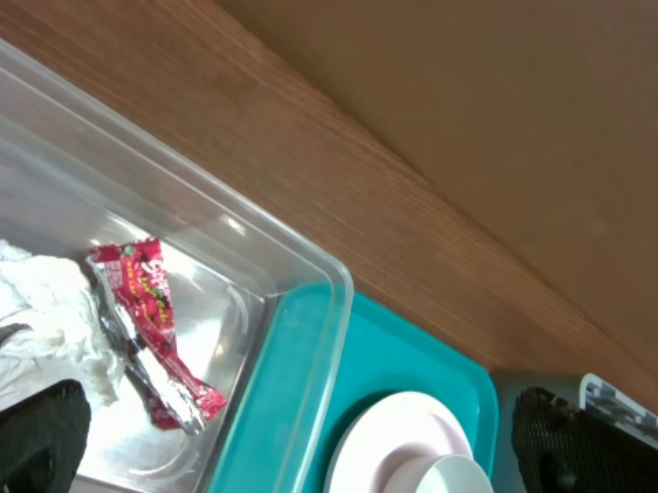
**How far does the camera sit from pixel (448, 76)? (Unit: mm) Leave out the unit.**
412

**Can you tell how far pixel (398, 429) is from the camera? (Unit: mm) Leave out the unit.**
422

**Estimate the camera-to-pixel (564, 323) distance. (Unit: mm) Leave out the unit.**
662

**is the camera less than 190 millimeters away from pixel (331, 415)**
No.

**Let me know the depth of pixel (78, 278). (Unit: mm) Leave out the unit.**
272

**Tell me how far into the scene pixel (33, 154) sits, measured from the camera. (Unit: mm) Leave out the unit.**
284

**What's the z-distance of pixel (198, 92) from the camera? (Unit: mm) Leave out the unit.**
383

